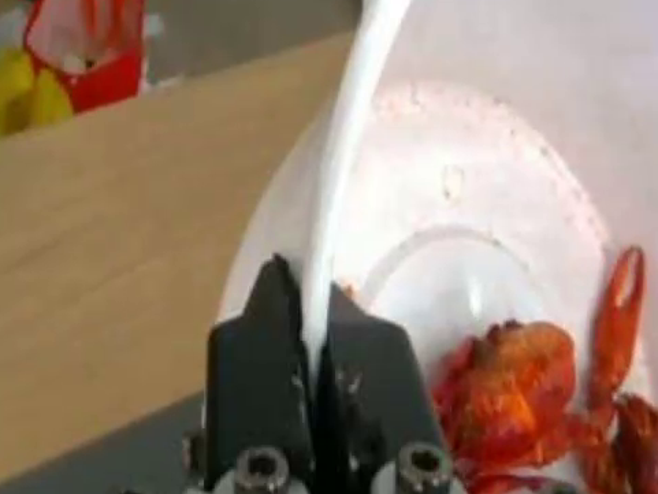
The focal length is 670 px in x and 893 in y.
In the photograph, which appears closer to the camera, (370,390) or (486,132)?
(370,390)

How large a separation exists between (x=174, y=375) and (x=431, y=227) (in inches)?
13.68

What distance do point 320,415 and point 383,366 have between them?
0.013 meters

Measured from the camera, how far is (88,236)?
563 millimetres

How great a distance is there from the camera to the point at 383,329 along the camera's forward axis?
0.407 ft

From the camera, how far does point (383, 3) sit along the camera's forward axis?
13.3cm

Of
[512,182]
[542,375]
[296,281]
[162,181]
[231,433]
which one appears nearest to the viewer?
[231,433]

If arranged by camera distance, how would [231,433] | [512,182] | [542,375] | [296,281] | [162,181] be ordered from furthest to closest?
[162,181] → [512,182] → [542,375] → [296,281] → [231,433]

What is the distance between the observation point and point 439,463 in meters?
0.097

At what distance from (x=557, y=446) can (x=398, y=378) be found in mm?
115

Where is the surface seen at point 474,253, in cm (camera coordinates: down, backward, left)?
(0.2, -22.8, -4.6)

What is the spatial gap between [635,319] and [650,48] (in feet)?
0.226

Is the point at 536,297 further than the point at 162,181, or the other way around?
the point at 162,181

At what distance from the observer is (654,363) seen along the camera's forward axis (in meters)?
0.258

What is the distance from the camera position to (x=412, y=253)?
217 mm

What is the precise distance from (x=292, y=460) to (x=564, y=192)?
0.586 ft

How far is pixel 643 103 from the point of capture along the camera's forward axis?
23.9 cm

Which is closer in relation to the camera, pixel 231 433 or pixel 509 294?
pixel 231 433

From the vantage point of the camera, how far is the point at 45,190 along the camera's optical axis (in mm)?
577

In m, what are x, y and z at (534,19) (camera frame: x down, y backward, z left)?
(-0.052, -0.223, -0.062)

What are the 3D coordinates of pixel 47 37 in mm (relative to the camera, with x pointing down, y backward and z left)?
(-346, -1430, 622)

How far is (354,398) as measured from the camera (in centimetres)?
10.8
